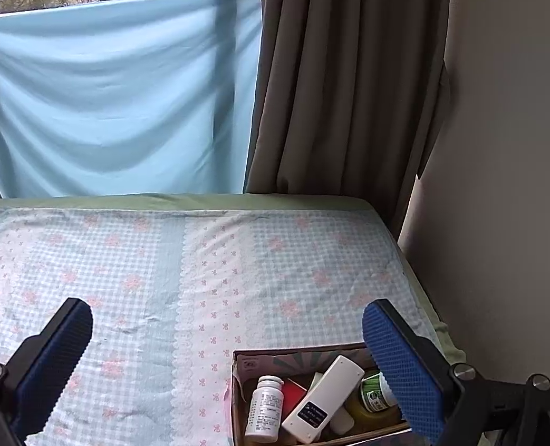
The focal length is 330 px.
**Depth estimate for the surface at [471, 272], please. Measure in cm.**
roughly 77.1 cm

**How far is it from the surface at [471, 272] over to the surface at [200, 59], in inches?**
roughly 40.5 in

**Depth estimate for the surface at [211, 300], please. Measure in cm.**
roughly 67.6 cm

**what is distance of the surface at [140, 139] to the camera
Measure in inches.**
roughly 41.2 in

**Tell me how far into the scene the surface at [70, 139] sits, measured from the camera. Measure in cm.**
roughly 98.3 cm

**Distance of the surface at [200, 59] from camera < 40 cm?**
no

